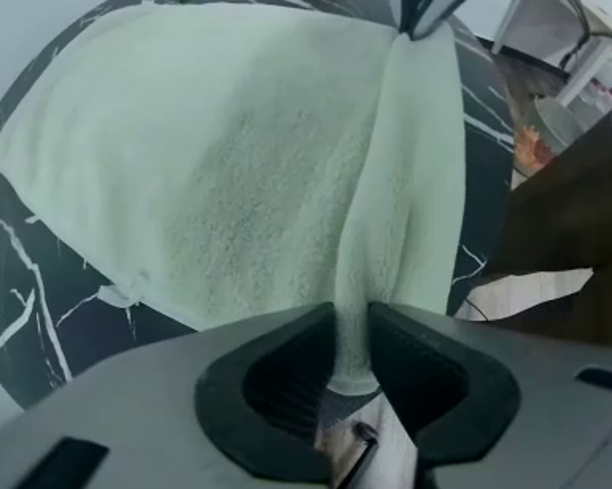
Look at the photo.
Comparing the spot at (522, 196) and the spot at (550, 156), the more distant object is the spot at (550, 156).
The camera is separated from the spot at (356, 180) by 141 mm.
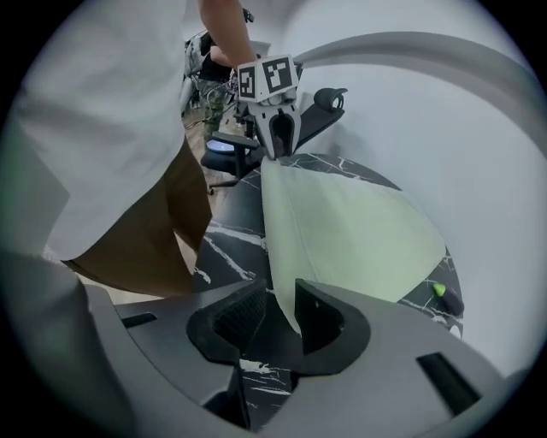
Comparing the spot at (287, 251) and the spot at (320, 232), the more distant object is the spot at (320, 232).
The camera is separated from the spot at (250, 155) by 831 mm.
